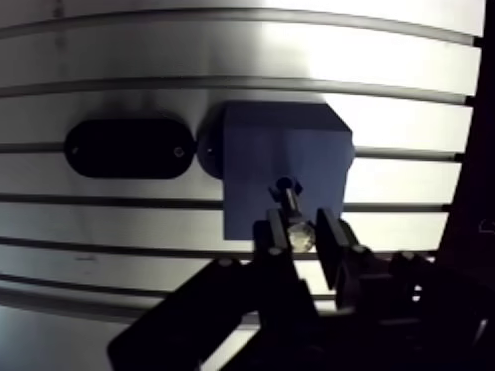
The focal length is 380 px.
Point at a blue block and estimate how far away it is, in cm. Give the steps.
Position in the image: (286, 138)
Opposite edges: (223, 171), (347, 171)
Apparent size = 347 - 223 = 124 px
Actual size ≈ 7.3 cm
Distance = focal length · actual size / apparent size = 380 · 7.3 / 124 = 22.4 cm
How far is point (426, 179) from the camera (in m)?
0.296
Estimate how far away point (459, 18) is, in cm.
23.5
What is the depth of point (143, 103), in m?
0.276
